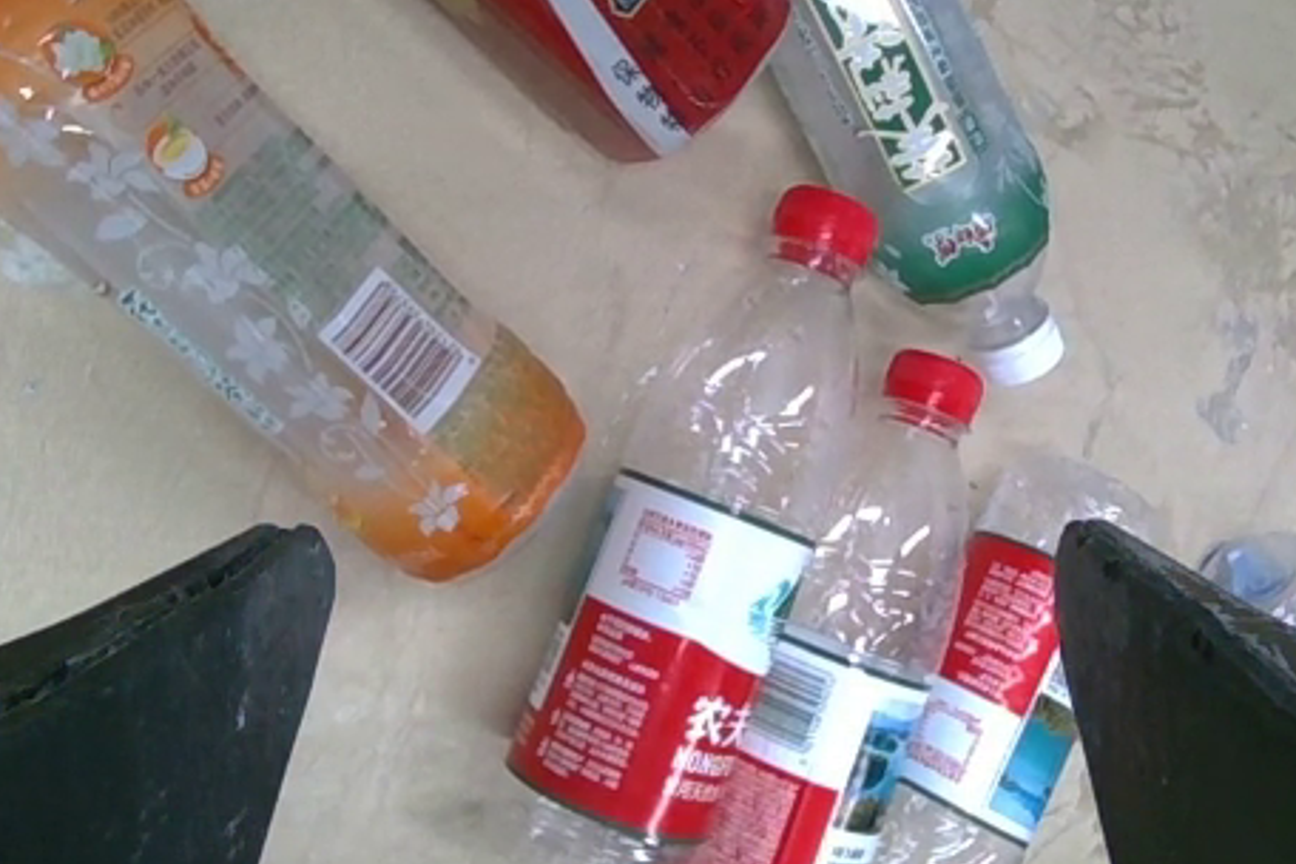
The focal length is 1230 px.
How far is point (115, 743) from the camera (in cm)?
9.8
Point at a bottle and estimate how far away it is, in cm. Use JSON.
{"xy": [41, 63], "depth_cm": 24.2}
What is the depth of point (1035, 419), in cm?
48.5
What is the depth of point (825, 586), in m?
0.373
